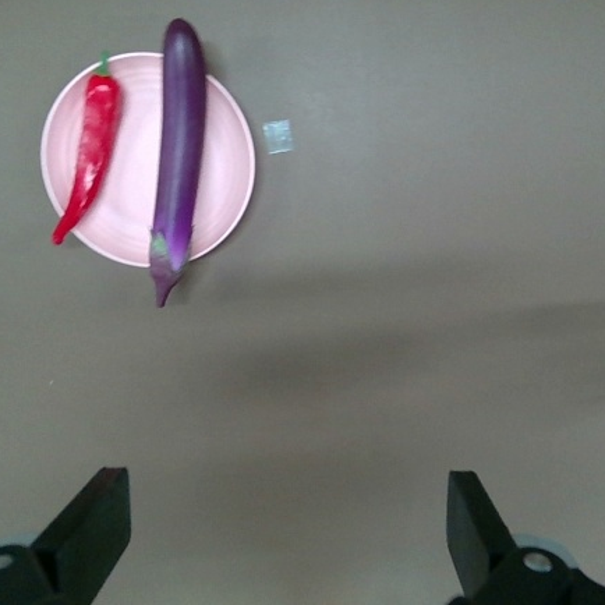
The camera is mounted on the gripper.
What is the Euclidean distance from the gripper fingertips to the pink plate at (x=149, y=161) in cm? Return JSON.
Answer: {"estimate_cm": 43}
